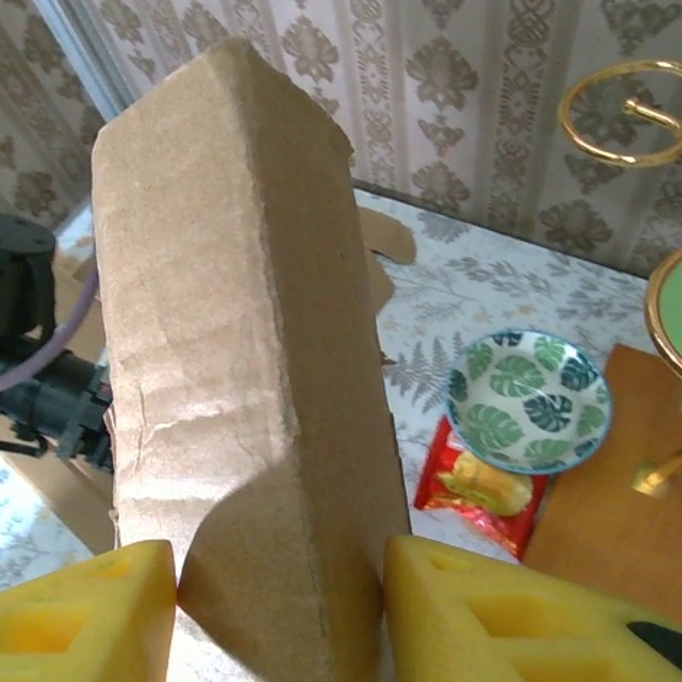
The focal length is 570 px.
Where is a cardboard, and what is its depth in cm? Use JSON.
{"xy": [257, 453], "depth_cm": 8.2}
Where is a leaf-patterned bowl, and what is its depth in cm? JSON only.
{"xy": [527, 398], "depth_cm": 49.0}
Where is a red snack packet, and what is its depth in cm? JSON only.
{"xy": [498, 501], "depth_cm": 44.4}
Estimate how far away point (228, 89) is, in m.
0.09
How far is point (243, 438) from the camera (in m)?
0.08
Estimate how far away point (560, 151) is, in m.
0.49
